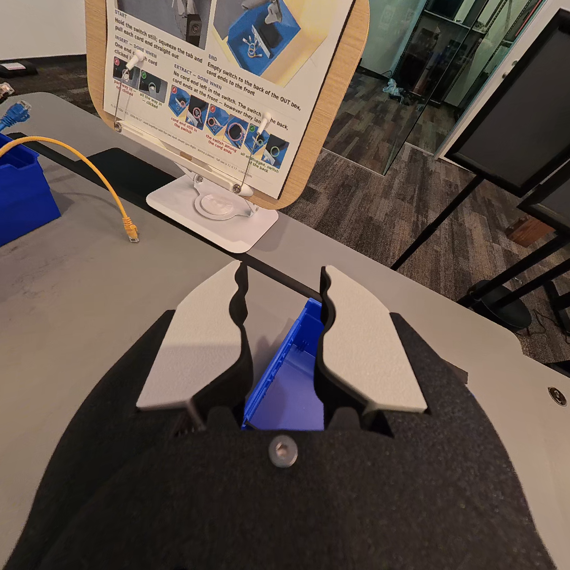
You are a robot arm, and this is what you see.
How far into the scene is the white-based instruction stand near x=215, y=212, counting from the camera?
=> 47 cm from the camera.
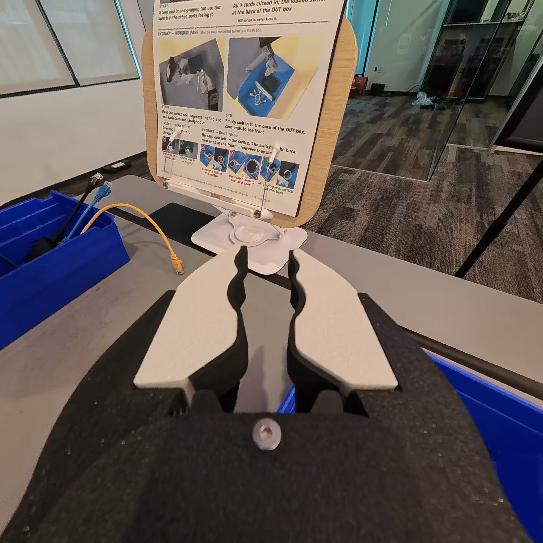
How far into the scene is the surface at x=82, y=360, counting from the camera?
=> 33 cm from the camera.
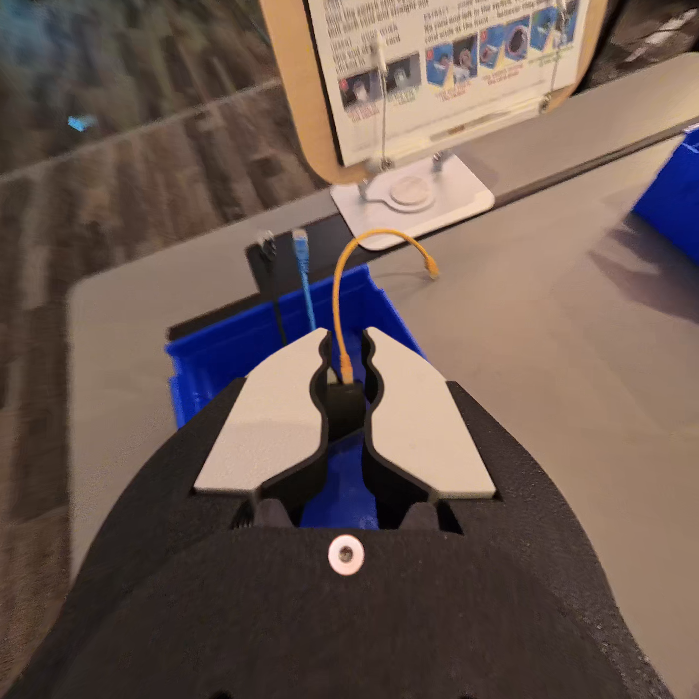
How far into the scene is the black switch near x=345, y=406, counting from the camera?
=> 29 cm from the camera.
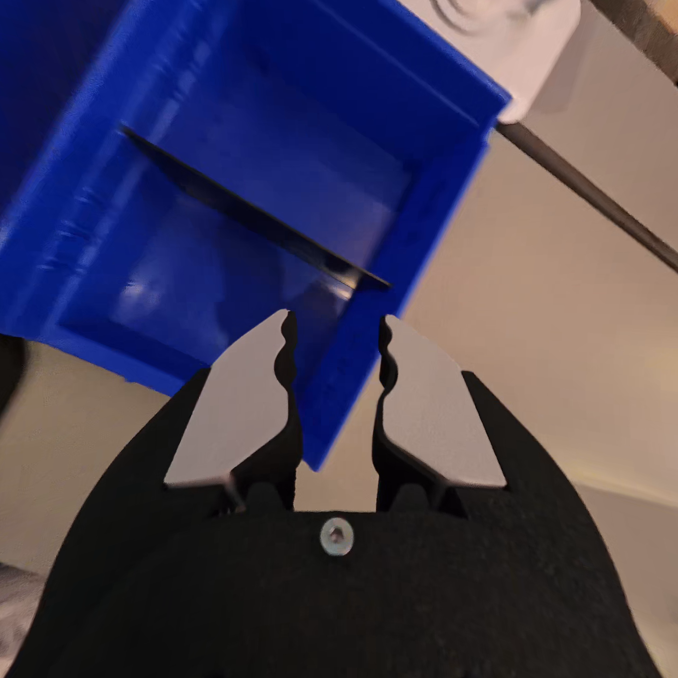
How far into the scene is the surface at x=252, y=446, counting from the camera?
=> 7 cm from the camera.
